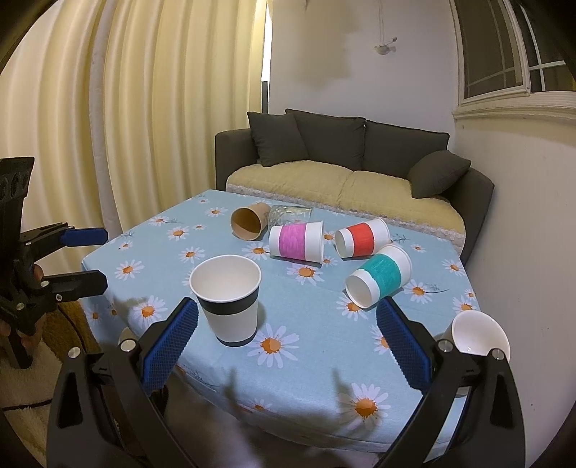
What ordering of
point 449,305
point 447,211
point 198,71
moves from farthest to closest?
1. point 198,71
2. point 447,211
3. point 449,305

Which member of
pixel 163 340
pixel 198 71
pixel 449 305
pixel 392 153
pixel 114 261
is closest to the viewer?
pixel 163 340

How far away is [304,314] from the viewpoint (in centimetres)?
29.3

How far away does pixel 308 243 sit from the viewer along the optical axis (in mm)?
363

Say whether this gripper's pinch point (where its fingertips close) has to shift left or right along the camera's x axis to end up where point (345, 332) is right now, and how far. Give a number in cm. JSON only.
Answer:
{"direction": "right", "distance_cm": 7.8}

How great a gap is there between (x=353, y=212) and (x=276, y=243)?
575 mm

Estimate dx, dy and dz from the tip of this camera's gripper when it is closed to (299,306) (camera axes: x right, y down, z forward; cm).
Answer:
(1.9, 6.0, 17.6)

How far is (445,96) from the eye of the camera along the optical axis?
941mm

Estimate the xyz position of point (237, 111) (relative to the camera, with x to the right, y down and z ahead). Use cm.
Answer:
(-33.7, -90.8, 135.6)

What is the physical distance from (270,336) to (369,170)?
127.3cm

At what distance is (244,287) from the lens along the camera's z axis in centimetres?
23.3

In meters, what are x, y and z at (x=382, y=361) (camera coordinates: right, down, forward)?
(0.118, 0.149, 0.221)

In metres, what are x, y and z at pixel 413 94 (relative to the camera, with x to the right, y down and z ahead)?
(0.847, -0.962, 1.047)

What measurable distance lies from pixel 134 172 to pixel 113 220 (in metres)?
0.24

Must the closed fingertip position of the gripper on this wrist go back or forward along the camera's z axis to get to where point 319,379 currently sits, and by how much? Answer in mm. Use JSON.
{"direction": "forward", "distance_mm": 76}

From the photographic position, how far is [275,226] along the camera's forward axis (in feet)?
1.32

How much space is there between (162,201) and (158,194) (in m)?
0.06

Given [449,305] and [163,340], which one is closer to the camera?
[163,340]

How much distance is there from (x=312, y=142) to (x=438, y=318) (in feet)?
4.09

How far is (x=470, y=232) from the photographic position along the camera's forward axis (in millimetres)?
693

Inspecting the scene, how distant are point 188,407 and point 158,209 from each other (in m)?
0.93

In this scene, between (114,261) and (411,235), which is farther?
(411,235)

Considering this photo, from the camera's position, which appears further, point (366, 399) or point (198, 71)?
point (198, 71)

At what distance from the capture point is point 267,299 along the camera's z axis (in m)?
0.32

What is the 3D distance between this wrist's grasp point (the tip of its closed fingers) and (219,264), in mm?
138

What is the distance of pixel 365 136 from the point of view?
3.968 ft

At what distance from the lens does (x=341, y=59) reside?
3.688 feet
